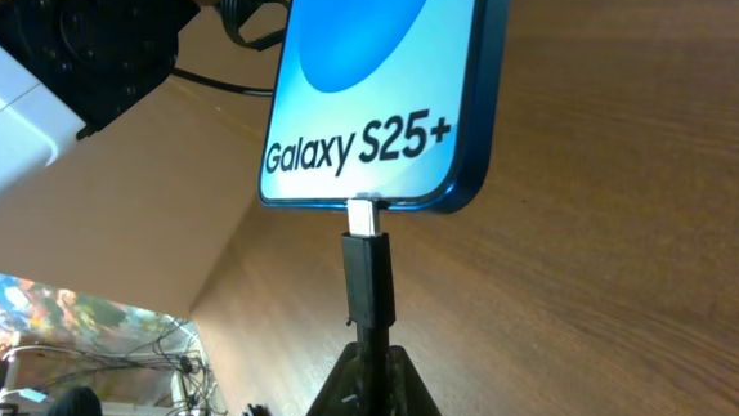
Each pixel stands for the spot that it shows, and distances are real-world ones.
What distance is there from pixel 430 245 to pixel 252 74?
476 millimetres

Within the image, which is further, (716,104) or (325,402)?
(716,104)

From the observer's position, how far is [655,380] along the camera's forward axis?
0.938ft

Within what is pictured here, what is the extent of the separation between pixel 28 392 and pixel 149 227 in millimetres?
1605

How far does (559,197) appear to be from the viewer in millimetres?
394

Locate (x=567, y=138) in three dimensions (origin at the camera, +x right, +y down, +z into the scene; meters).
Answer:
(0.198, -0.070, 0.413)

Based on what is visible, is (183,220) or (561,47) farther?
(183,220)

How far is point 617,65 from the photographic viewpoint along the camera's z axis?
40.6 centimetres

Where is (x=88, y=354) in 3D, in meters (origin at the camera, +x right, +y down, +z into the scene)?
(-1.408, 0.735, 2.107)

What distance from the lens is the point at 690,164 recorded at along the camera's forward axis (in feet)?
1.07

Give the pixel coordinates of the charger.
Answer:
(367, 271)

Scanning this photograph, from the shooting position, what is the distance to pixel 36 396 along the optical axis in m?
1.77

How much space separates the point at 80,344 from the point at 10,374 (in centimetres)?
28.9

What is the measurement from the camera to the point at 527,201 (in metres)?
0.42

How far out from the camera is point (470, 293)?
1.377 ft

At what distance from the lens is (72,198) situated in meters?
0.71

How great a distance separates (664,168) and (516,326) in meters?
0.18

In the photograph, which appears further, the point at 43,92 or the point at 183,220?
the point at 183,220
